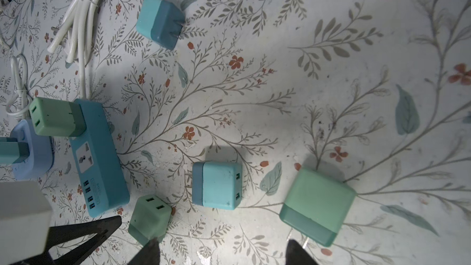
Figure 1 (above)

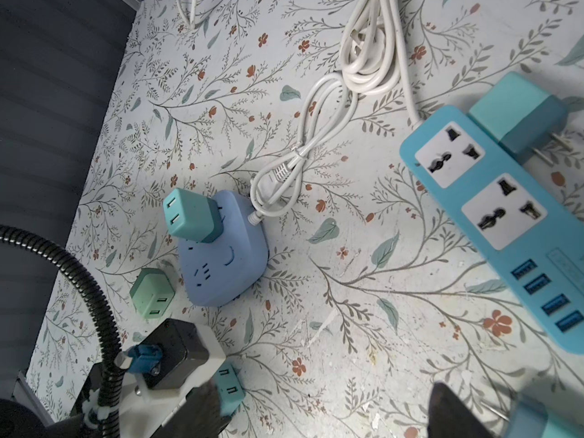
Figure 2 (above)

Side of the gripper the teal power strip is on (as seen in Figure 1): left
